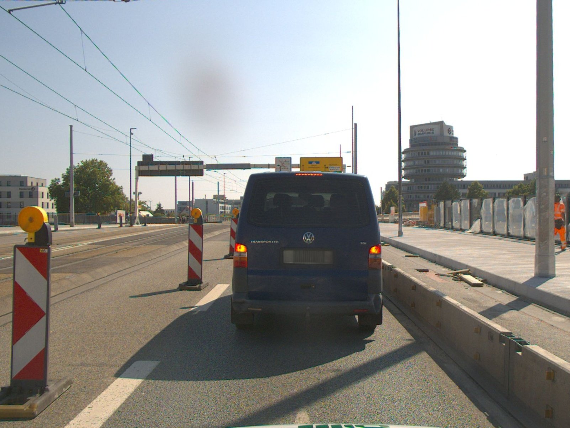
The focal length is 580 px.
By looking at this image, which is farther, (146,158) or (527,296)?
(146,158)

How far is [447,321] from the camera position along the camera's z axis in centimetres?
668

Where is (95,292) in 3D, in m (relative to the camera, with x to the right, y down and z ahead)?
(-3.42, 1.34, 10.58)

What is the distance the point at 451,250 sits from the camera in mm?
19189

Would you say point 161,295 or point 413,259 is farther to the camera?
point 413,259

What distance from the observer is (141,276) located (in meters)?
13.1

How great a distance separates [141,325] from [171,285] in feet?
12.1

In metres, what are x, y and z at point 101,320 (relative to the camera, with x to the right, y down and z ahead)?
(-2.48, 1.37, 7.93)

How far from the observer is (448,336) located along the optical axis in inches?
259

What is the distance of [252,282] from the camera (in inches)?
264

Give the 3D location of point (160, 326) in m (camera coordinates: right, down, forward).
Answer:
(-1.61, 1.39, 7.57)

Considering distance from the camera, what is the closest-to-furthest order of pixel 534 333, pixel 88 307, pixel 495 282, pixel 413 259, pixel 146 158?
pixel 534 333 < pixel 88 307 < pixel 495 282 < pixel 413 259 < pixel 146 158

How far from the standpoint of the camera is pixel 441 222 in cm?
3948

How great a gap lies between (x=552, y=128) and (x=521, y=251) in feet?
21.7

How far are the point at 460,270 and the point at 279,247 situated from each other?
9.20 meters

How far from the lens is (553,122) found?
11912 mm

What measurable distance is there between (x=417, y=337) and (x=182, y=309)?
3691mm

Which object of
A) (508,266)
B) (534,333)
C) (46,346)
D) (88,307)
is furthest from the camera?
(508,266)

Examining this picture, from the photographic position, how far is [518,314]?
867 cm

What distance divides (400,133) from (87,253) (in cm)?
1814

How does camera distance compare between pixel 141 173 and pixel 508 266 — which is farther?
pixel 141 173

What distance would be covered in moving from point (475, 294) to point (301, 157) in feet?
225

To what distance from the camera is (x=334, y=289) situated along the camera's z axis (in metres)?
6.63
